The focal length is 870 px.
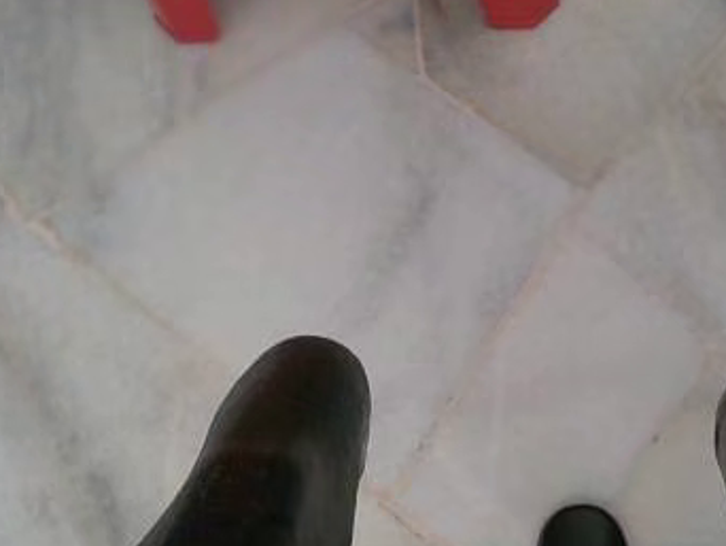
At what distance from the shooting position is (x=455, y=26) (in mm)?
748

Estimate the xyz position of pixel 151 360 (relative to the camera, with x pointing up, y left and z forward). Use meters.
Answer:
(-0.073, 0.170, 0.729)

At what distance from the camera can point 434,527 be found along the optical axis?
64.2cm

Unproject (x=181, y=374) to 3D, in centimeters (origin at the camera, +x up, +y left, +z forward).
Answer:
(-8.4, 14.6, 72.0)

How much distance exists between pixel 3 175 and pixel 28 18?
14.8 centimetres

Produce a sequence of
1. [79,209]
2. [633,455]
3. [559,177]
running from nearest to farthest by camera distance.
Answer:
1. [633,455]
2. [559,177]
3. [79,209]

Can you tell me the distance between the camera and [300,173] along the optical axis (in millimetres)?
742

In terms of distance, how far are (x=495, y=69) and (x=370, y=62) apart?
10.6 centimetres

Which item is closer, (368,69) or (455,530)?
(455,530)

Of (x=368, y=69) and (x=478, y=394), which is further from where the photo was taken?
(x=368, y=69)

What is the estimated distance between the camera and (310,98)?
75.8 centimetres

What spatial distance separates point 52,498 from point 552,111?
1.684 feet

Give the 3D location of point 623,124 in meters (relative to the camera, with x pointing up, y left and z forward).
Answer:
(0.121, -0.211, 0.696)

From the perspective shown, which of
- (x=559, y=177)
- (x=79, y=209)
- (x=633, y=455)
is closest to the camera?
(x=633, y=455)

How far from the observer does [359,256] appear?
71.2 cm

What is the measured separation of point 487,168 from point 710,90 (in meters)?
0.194

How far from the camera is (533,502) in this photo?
0.630 m

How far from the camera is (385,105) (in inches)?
29.22

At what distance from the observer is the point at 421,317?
687 millimetres

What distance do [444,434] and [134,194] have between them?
1.098 feet

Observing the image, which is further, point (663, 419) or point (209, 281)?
point (209, 281)

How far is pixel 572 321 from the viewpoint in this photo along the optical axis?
2.169 feet

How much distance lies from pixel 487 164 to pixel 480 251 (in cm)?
7.4
